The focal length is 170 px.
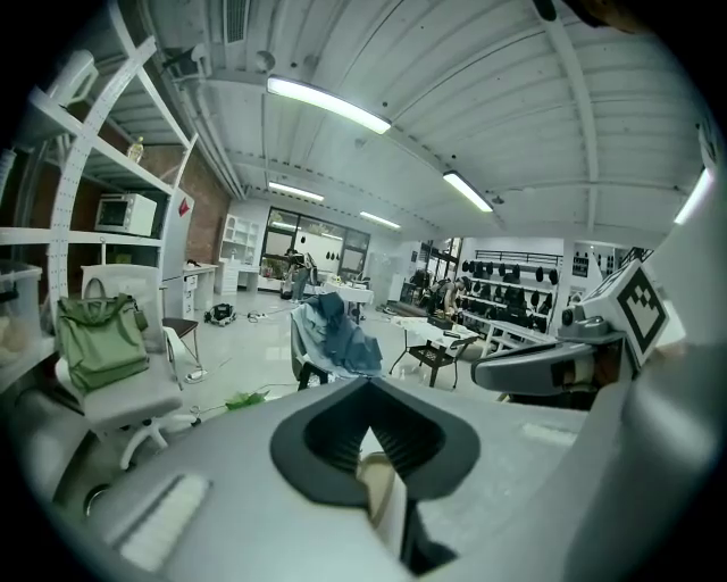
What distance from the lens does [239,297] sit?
10.702 ft

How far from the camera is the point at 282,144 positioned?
6.952 feet

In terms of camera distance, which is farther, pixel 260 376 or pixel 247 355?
pixel 247 355

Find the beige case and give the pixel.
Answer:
[377,488]

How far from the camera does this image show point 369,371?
3.208 ft

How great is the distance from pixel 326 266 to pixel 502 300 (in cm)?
416.5

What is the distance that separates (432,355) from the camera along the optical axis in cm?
162.2

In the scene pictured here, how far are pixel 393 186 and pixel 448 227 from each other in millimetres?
2123

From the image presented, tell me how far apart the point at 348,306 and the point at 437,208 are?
2.880 m

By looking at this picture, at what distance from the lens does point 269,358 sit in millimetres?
1529

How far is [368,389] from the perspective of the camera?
0.100m

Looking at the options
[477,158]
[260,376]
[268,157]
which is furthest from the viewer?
[268,157]

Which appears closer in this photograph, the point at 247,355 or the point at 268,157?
the point at 247,355

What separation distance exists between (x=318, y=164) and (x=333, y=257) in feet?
7.833

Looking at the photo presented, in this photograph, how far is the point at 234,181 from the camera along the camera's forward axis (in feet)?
8.725

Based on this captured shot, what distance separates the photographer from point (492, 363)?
0.120 m

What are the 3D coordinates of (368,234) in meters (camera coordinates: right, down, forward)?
(0.088, -1.631, 4.697)

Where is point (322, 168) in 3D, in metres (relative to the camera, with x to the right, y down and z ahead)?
(-0.823, -2.345, 2.789)
